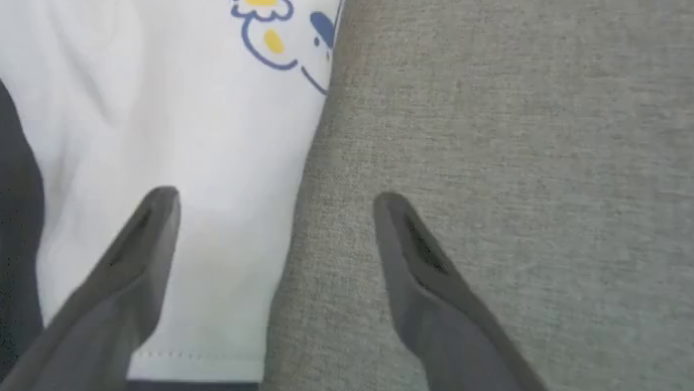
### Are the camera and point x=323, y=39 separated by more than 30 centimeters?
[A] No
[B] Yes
A

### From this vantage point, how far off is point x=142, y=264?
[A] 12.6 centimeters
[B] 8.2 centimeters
B

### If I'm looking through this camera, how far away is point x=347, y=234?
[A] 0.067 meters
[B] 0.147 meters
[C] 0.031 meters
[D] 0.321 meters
B

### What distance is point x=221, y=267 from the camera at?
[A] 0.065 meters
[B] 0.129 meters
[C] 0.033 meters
B

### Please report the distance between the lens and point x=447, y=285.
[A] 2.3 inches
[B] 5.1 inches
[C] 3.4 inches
C

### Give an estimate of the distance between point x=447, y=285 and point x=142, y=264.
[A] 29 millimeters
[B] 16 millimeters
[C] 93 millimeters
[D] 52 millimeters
D

